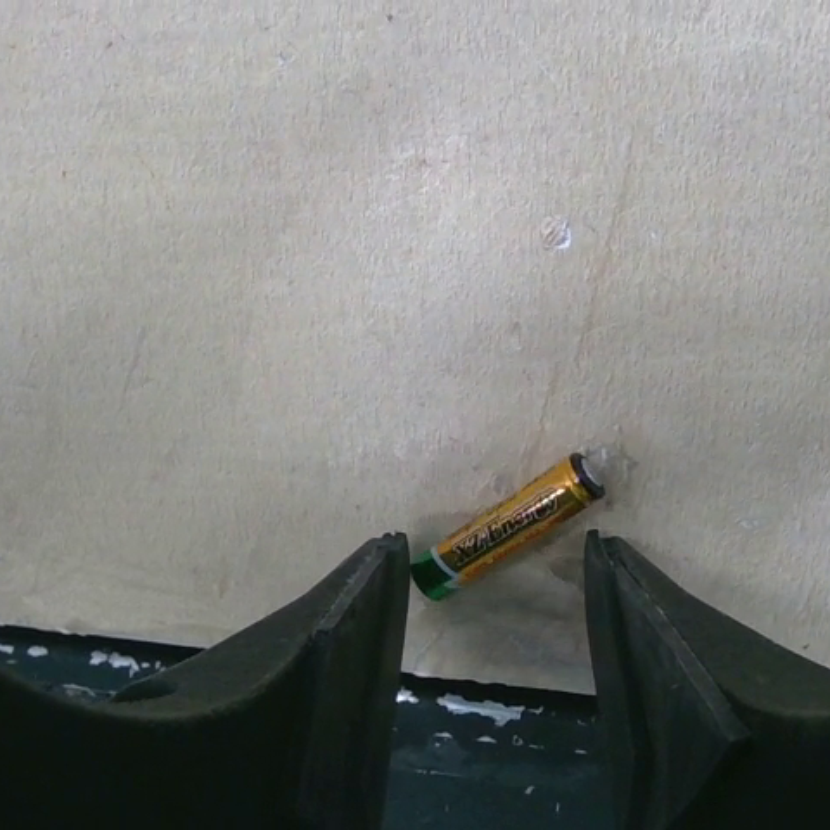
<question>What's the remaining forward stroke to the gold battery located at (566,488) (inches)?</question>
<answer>0.3</answer>
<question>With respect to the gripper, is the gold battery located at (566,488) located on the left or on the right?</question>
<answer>right</answer>
